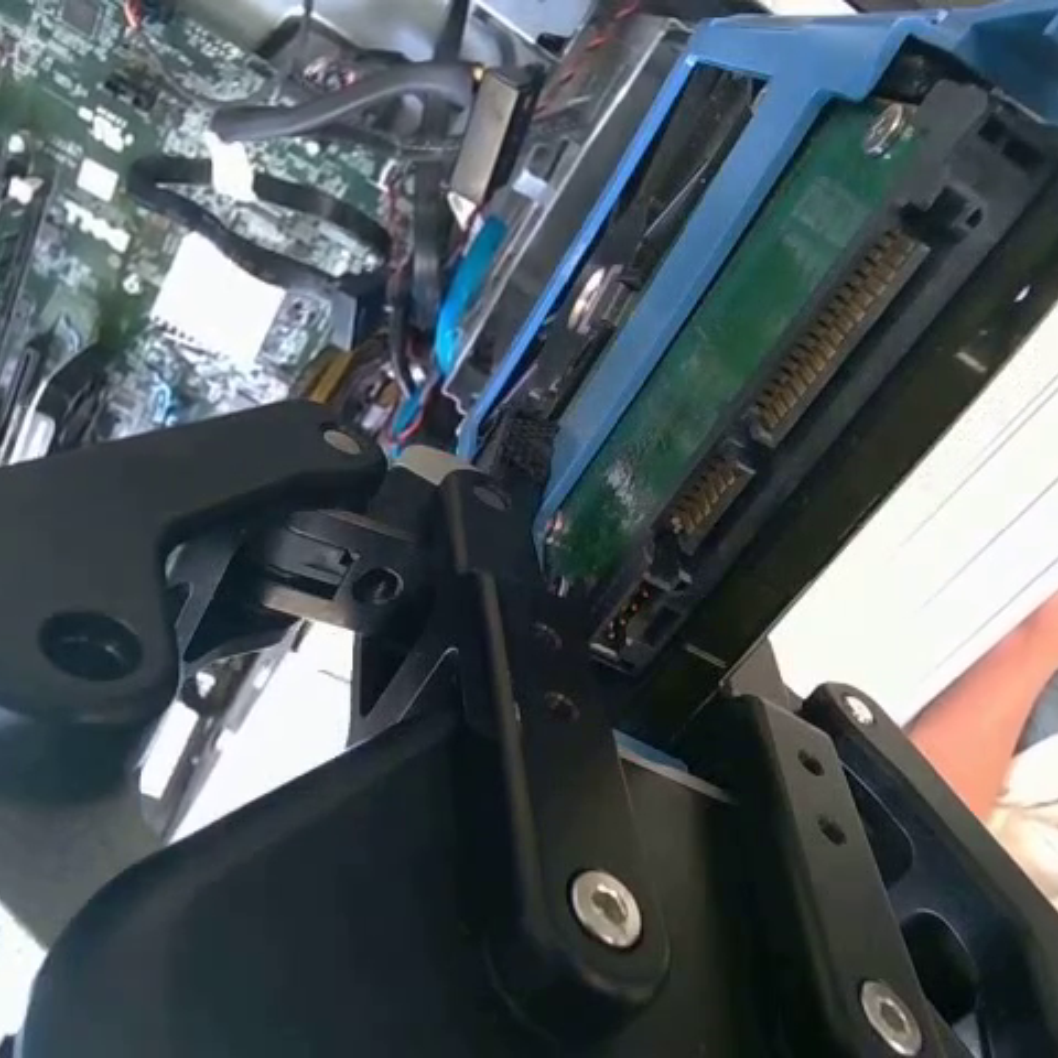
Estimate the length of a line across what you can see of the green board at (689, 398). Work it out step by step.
True size ≈ 6.2 cm
Endpoints: (567, 578), (863, 145)
Size in pixels = √((863 − 567)² + (578 − 145)²) = 525 px
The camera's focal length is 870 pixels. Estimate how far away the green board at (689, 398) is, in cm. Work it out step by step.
Depth = focal length × true size / size in pixels = 870 × 6.2 / 525 = 10.3 cm
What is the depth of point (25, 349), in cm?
37.2
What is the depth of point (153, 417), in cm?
39.2
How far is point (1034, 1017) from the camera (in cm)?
8.2
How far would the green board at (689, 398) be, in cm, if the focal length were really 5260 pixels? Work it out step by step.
Depth = focal length × true size / size in pixels = 5260 × 6.2 / 525 = 62.1 cm
